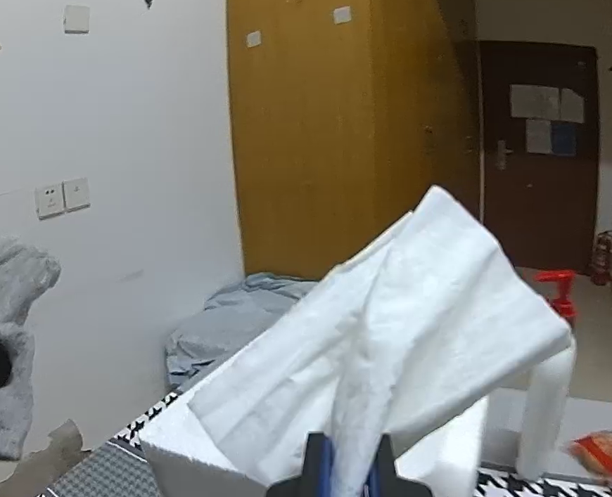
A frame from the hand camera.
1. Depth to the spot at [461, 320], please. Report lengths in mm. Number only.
117
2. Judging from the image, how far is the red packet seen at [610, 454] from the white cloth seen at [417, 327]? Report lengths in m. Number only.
0.368
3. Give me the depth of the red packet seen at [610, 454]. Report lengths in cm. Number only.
30.6
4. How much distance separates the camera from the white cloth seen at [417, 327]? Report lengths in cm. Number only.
11.4
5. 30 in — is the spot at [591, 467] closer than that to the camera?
yes
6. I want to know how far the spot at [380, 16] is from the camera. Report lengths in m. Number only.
1.365
